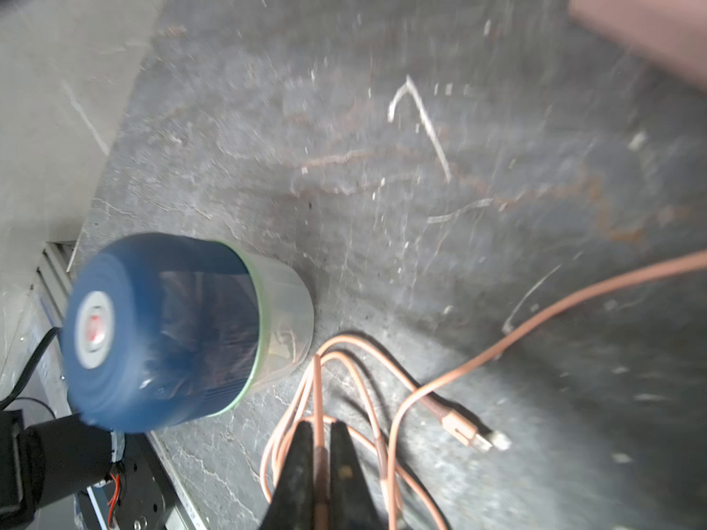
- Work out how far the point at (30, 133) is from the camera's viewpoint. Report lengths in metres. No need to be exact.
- About 0.35 m from the camera.
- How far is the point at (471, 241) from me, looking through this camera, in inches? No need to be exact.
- Close to 7 in.
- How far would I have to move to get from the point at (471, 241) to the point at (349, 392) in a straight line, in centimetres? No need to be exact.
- 11 cm
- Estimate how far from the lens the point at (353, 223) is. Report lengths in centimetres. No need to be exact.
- 20 cm.
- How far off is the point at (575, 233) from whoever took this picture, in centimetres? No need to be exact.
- That's 15 cm.
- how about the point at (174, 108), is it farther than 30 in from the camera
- No.
